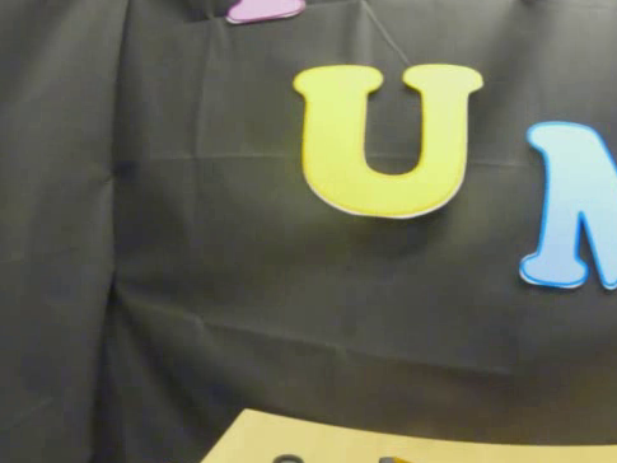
does the point at (281, 461) exceed 30 centimeters in distance from the camera
yep
Depth estimate for the point at (125, 405), please. [centimeters] Round it. Just the number.
100
how far away is the point at (532, 85) from the camera in this shot
[centimeters] Round it. Just the number.
67
